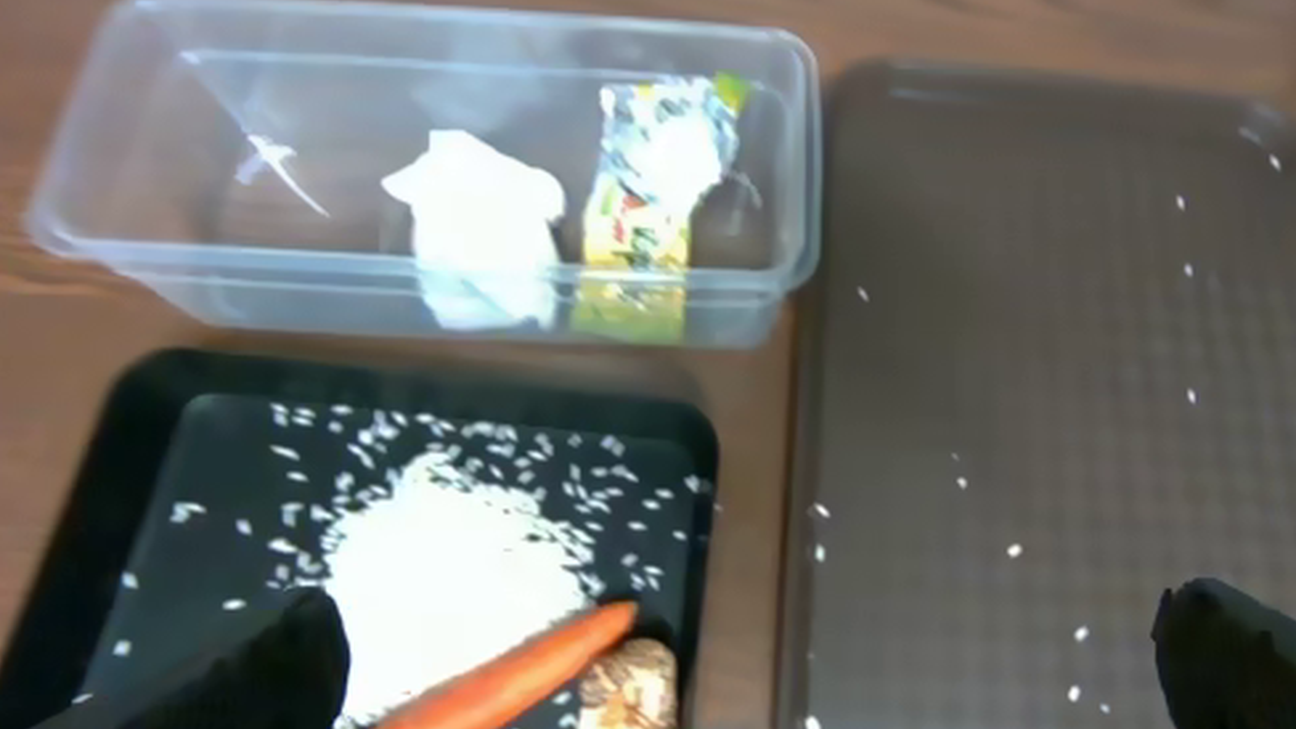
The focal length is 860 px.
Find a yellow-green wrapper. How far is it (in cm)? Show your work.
Location: (650, 205)
Opposite edges: (637, 339), (677, 80)
Span in the image = sqrt((677 - 637)^2 + (339 - 80)^2) = 262 px
Physical span: about 12.4 cm
Distance from the camera = focal length * physical span / span in the image = 860 * 12.4 / 262 = 40.7 cm
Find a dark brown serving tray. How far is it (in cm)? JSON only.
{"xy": [1098, 377], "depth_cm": 44.5}
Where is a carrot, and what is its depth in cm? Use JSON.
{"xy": [499, 674], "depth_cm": 35.6}
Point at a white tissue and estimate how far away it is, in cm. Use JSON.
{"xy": [475, 226], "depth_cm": 43.8}
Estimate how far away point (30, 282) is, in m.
0.431
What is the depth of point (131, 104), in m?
0.386
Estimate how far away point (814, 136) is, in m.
0.382
